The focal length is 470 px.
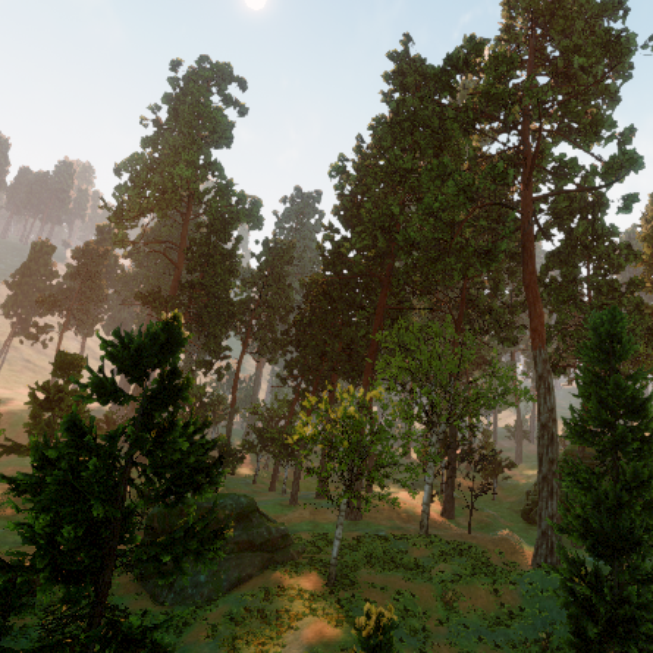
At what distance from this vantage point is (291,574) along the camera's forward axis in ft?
89.3

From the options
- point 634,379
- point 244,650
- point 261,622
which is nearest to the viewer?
point 634,379

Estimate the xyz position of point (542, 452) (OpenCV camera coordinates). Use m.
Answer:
(14.19, 8.11, 30.22)

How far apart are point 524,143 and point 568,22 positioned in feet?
38.0

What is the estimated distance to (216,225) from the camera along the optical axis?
60541 millimetres

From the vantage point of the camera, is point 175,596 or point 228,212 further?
point 228,212

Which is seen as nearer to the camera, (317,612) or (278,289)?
(317,612)

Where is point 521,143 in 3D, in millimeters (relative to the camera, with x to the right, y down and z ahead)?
(16398, -15505, 36454)

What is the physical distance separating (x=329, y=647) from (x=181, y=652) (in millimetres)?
6267

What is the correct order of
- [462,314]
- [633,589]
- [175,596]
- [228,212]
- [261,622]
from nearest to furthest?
1. [633,589]
2. [261,622]
3. [175,596]
4. [462,314]
5. [228,212]

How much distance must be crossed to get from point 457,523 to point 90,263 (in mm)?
61317

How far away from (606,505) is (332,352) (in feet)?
95.1

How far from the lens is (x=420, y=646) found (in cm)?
2273

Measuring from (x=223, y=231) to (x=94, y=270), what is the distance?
26110 millimetres

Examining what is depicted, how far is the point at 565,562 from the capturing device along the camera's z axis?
18544 mm

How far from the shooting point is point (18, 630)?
24.2 meters

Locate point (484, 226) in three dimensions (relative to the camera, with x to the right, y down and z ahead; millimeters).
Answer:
(15053, -9585, 42268)

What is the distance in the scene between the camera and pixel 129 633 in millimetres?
14389

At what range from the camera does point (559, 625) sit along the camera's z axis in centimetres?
2419

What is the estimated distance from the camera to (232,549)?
2784cm

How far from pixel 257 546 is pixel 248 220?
49369 mm

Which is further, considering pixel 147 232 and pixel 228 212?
pixel 147 232

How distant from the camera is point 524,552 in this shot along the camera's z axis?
114 ft
